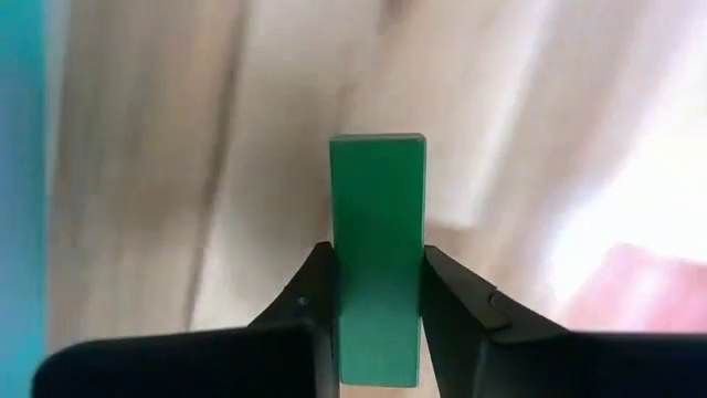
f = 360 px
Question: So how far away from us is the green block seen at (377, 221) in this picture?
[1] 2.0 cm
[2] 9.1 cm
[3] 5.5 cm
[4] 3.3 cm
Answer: 2

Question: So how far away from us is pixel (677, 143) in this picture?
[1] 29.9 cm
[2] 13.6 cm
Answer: 2

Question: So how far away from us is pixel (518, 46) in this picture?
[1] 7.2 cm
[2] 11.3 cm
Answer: 2

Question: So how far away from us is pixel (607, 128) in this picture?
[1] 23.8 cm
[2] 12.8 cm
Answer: 2

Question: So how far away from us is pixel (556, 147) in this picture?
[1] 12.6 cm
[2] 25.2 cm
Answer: 1

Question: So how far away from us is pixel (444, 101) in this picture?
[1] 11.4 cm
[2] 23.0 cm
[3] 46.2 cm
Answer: 1

